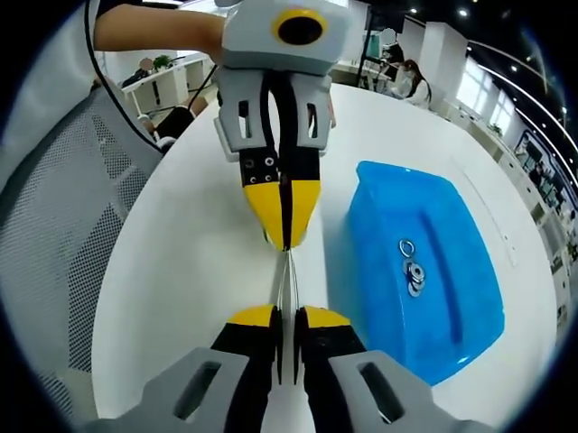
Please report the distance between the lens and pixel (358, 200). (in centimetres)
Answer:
15.5cm
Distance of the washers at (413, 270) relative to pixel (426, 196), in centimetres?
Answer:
9.0cm
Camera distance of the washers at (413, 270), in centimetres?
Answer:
14.0cm
